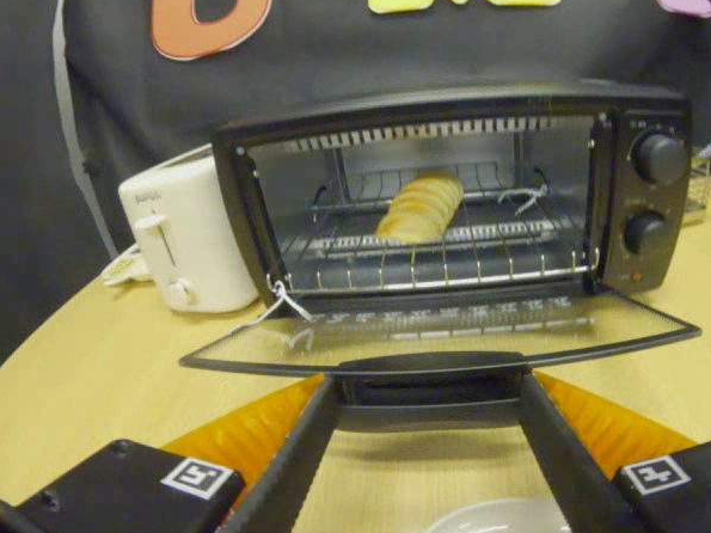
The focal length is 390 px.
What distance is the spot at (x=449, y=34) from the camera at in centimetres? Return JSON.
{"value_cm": 52.6}
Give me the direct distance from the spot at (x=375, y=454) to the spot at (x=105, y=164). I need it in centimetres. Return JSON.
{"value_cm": 85.9}
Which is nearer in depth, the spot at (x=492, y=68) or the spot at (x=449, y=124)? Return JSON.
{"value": "spot at (x=449, y=124)"}
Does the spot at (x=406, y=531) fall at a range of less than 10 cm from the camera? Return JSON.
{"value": false}
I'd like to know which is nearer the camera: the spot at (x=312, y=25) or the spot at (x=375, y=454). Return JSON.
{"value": "spot at (x=375, y=454)"}
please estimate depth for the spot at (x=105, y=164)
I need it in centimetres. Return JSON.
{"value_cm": 71.7}
